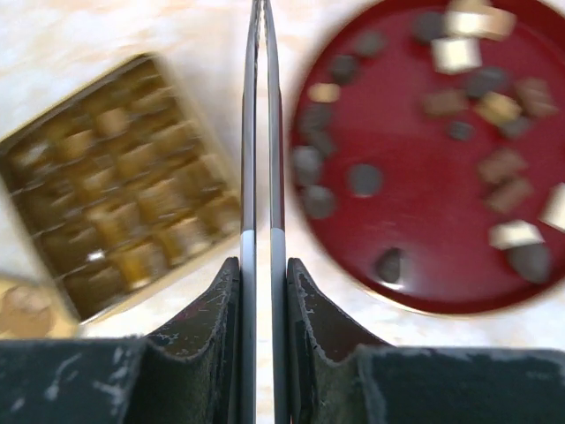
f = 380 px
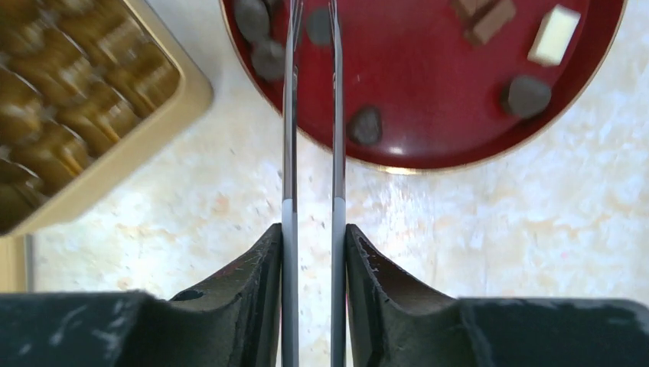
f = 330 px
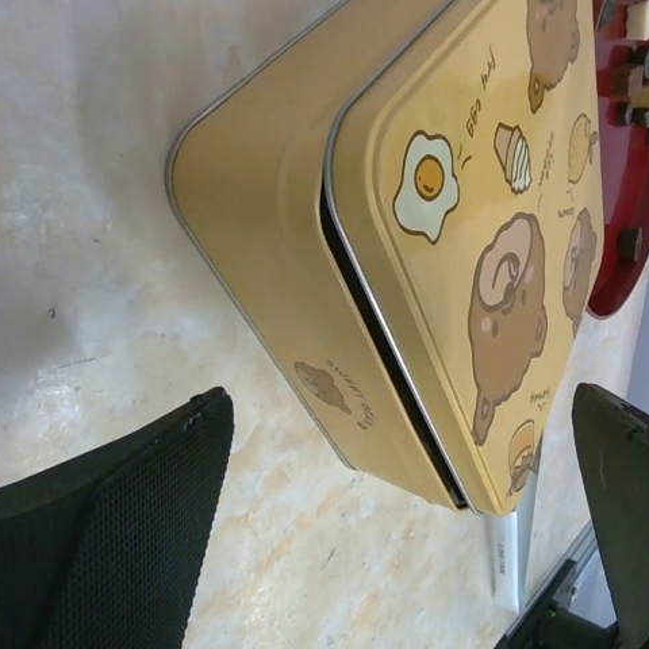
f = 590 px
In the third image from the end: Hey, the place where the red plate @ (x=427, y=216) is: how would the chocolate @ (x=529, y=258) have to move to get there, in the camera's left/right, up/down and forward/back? 3.0 inches left / 1.4 inches up / 1.1 inches forward
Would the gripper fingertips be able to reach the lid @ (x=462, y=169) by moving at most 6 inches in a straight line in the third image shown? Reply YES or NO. YES
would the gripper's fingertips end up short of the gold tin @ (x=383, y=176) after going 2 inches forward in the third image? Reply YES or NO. NO
